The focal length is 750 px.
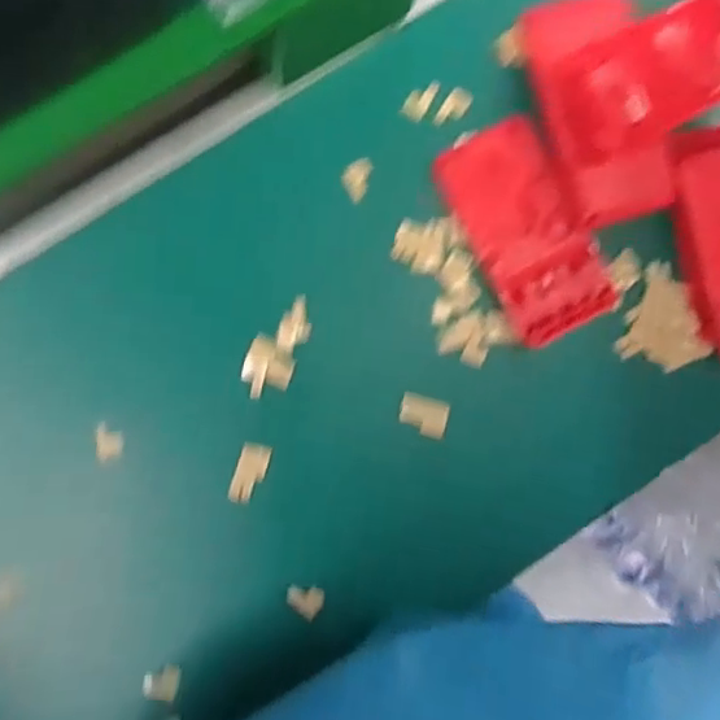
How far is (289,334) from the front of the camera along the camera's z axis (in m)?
0.420

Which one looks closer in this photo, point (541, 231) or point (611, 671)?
point (611, 671)

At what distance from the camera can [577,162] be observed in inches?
16.51

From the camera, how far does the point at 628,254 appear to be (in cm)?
44.3

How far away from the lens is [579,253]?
0.431m

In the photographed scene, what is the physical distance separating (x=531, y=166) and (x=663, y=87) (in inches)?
3.22

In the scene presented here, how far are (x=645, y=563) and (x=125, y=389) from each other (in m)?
0.419

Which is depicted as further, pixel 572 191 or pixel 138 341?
pixel 138 341

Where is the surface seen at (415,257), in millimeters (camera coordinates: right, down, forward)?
(32, -59, 430)

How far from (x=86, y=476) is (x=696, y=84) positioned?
445 millimetres

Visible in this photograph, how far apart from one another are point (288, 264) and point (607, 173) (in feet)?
0.681

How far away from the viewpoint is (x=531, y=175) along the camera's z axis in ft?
1.408

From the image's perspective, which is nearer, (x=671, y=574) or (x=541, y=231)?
(x=541, y=231)

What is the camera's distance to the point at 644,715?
0.820ft

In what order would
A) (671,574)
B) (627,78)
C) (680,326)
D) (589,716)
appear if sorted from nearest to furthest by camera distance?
1. (589,716)
2. (627,78)
3. (680,326)
4. (671,574)

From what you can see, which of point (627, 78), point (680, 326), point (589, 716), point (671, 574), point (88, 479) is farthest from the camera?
point (671, 574)

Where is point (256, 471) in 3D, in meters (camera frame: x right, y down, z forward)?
(-0.059, 0.062, 0.422)

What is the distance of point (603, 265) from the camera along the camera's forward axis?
1.458ft

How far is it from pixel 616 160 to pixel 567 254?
0.189 feet

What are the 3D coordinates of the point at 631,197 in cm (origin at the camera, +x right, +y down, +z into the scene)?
(15.2, -9.2, 42.6)

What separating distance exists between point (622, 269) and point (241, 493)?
0.254 meters

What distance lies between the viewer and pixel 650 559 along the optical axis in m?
0.607

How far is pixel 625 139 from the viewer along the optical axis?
413 mm
